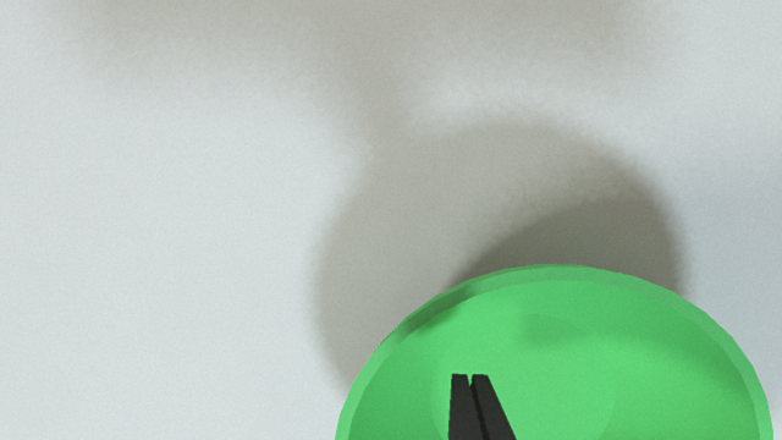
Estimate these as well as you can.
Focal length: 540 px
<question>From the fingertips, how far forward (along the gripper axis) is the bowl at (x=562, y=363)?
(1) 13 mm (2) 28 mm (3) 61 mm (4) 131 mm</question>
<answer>2</answer>
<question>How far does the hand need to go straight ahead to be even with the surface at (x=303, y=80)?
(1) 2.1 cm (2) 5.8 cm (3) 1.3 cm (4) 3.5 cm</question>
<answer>4</answer>
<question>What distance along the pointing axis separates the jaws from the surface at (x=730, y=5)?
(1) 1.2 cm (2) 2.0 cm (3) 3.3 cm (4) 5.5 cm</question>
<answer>3</answer>
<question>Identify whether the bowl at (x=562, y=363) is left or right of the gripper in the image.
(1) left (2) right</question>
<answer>2</answer>
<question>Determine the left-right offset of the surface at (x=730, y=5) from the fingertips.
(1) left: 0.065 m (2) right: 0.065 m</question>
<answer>2</answer>
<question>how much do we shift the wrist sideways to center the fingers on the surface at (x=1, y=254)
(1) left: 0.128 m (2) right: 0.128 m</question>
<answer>1</answer>
